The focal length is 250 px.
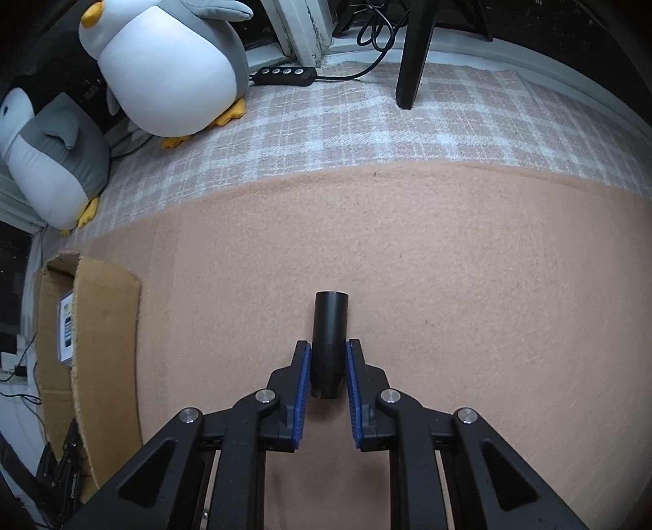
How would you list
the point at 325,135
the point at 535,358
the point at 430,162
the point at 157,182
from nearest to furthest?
the point at 535,358
the point at 430,162
the point at 325,135
the point at 157,182

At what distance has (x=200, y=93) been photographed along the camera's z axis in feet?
0.473

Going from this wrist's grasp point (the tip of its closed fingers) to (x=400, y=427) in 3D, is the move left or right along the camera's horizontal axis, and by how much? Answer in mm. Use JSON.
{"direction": "right", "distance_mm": 20}

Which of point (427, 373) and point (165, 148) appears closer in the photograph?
point (427, 373)

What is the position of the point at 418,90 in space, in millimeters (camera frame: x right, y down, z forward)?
(78, -165, 159)

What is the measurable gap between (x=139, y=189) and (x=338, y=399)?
0.278 m

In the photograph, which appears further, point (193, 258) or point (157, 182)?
point (157, 182)

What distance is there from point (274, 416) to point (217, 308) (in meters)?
0.100

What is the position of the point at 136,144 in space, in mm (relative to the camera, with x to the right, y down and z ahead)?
(-264, -192, 232)

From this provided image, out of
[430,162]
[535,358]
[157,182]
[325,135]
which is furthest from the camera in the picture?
[157,182]

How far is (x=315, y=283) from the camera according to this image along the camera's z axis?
0.142 metres

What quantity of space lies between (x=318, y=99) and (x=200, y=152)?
117 mm

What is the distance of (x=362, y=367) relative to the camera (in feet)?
0.319

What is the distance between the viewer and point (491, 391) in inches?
4.35

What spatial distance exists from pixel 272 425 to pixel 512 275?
0.144 metres

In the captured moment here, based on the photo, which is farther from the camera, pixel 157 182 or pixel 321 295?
pixel 157 182

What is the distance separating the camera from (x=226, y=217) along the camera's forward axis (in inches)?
6.45

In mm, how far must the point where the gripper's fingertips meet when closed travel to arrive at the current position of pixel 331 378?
16

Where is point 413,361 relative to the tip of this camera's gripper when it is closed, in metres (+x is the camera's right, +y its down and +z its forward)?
(0.044, 0.005, -0.005)

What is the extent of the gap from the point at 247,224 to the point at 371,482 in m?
0.182

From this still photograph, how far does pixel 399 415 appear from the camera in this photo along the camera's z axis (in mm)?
68

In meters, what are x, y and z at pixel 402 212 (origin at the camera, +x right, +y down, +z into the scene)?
(0.044, -0.041, 0.140)

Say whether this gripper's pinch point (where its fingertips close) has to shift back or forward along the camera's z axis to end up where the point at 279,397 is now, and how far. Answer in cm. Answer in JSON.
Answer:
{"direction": "back", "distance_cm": 5.0}

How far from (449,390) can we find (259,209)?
0.526 ft

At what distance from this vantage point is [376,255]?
0.138 meters

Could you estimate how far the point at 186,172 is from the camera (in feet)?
0.617

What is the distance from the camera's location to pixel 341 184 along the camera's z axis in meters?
0.151
